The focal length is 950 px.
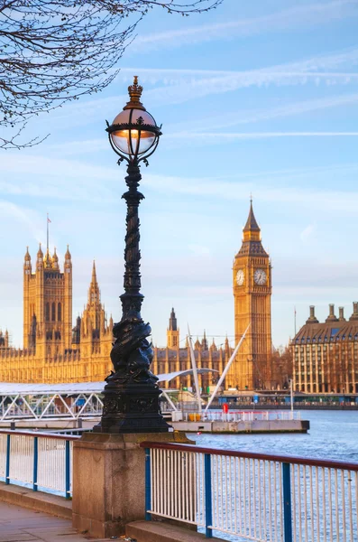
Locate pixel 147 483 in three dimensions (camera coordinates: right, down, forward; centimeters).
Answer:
(-30, 199, 891)

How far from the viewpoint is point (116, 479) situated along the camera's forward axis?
888 centimetres

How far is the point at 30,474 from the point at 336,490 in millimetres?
6136

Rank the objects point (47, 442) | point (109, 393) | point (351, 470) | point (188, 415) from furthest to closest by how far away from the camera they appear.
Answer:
point (188, 415)
point (47, 442)
point (109, 393)
point (351, 470)

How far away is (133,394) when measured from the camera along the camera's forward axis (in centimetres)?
931

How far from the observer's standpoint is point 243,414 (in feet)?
228

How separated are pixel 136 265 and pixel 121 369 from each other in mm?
1085

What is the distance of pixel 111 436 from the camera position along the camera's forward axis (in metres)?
9.02

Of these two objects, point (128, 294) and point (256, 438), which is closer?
point (128, 294)

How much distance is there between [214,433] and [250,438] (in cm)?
579

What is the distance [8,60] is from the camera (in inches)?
384

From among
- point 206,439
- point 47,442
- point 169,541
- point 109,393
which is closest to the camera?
point 169,541

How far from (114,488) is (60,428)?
61.1 m

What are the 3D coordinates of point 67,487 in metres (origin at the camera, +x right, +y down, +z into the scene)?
(-1.29, 2.48, 10.92)

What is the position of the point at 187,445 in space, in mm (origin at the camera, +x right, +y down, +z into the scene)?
(72, 1554, 8461)

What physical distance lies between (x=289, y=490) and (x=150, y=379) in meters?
2.67

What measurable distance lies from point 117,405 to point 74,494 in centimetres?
103

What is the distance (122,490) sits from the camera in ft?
29.2

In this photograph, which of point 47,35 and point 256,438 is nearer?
point 47,35

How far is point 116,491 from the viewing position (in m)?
8.89

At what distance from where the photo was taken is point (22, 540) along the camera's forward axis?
863cm

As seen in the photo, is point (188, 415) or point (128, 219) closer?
point (128, 219)

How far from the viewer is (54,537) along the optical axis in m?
8.88
